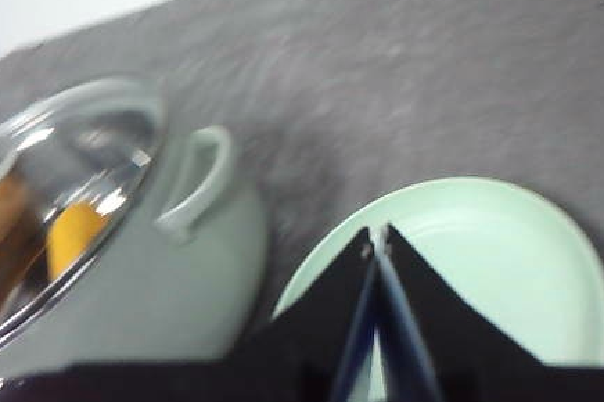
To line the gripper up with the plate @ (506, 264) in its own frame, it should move 76mm right and 139mm down.
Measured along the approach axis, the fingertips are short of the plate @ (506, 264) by 197mm.
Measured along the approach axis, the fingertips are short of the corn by 259mm.
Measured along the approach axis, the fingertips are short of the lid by 311mm.
